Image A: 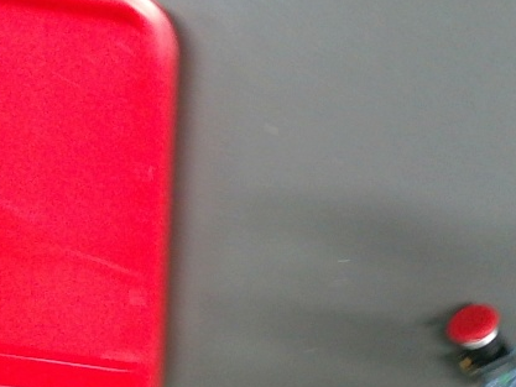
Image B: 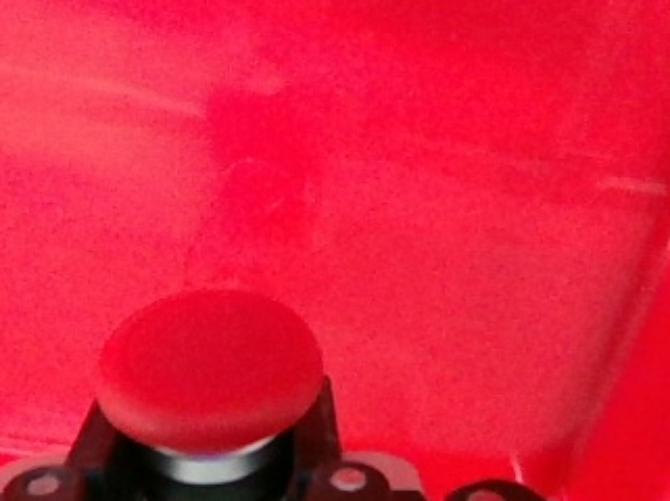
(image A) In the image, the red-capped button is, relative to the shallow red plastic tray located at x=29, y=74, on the right.
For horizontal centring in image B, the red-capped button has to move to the right.
